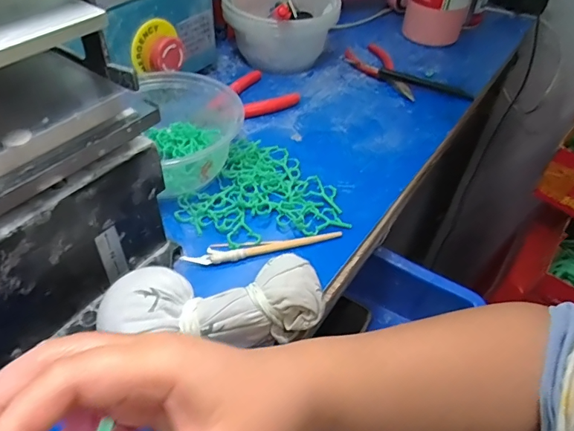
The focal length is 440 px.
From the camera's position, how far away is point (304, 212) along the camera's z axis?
0.363 m

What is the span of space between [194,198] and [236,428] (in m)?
0.235

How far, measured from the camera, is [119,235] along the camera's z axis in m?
0.281

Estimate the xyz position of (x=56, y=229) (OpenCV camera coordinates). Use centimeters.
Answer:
(-12.2, 0.8, 23.2)

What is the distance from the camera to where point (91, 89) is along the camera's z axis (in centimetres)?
22.5

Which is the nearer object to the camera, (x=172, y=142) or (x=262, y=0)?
(x=172, y=142)

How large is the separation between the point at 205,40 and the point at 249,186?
0.213 meters

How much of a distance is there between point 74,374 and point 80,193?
0.361 ft

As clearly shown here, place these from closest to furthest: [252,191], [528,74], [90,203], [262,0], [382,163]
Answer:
[90,203] → [252,191] → [382,163] → [262,0] → [528,74]

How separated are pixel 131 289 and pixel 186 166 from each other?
0.142 m

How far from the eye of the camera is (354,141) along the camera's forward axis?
44.8 centimetres

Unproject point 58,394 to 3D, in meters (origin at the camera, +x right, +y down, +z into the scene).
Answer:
(-0.079, 0.062, 0.151)

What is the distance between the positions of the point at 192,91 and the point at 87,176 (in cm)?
20.0

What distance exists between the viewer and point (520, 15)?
662mm

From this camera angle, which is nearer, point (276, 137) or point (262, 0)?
point (276, 137)

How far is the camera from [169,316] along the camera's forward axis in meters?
0.263

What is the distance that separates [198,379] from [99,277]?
0.469 feet

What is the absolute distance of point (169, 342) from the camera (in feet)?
0.580

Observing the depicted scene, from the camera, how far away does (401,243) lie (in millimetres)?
1214

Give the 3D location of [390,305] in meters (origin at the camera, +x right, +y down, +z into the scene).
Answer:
(0.109, 0.095, 0.459)

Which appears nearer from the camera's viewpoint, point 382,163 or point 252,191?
point 252,191

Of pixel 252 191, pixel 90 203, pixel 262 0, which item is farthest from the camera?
pixel 262 0

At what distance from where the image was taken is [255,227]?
36.7 cm
